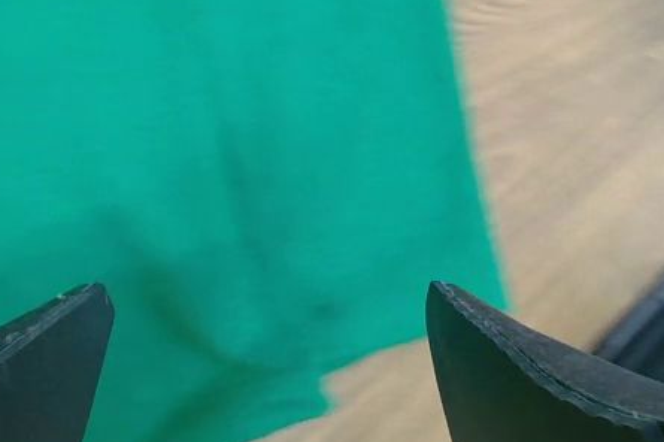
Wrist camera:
[request] Robot self-check: advance 6.1 in in gripper direction; still short of the shirt at (184, 90)? Return a boolean.
[reply] False
[request] By how much, and which way, is the shirt at (184, 90) off to the side of the gripper, in inches?
[reply] 1.2 in to the left.
